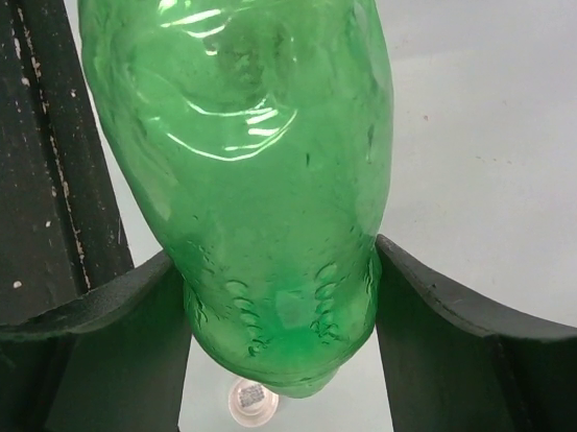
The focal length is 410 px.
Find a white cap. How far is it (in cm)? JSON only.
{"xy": [254, 403], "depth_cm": 25.4}
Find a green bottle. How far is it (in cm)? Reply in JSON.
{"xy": [237, 62], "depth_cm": 6.3}
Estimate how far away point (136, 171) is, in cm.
7.2
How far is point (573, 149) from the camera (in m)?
0.369
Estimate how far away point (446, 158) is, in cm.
33.3
